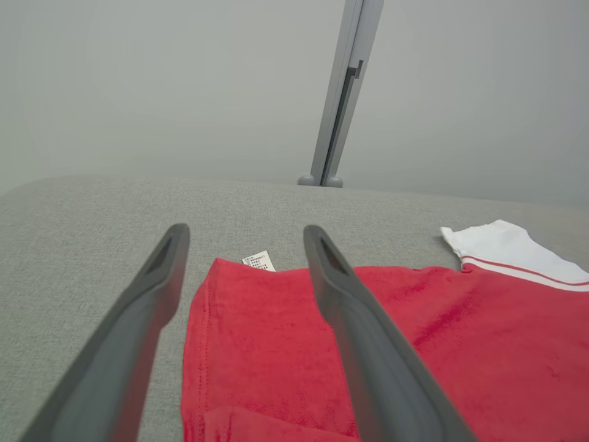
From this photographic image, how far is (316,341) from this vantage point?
0.23 m

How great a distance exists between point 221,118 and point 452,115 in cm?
52.4

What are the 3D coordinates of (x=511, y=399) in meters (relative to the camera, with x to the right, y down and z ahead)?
(0.146, 0.121, 0.218)

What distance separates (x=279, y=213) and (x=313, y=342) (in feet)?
0.62

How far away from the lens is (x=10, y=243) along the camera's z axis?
27.9 centimetres

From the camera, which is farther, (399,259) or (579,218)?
(579,218)

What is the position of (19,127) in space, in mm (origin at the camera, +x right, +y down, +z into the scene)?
(-670, -229, 633)

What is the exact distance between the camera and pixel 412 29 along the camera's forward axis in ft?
1.96

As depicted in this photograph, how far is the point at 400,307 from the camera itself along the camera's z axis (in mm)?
270

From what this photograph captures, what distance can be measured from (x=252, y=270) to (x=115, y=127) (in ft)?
1.99

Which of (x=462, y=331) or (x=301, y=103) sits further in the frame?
(x=301, y=103)

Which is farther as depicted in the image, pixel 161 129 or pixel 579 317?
pixel 161 129

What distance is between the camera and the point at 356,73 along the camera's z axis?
25.29 inches

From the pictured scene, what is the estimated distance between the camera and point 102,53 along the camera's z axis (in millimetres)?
564

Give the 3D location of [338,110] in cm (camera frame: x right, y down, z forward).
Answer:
(10.2, -25.7, 70.1)

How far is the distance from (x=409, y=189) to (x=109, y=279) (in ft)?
2.48

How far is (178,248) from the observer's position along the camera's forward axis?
0.09 metres

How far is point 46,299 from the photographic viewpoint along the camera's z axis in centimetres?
22.9

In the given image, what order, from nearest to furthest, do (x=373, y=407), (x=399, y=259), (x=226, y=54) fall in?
(x=373, y=407)
(x=399, y=259)
(x=226, y=54)

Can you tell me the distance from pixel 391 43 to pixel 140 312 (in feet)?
2.30

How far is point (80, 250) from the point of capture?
0.918ft

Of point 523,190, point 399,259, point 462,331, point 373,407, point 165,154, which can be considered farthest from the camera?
point 523,190

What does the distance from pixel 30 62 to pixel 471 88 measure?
957 mm
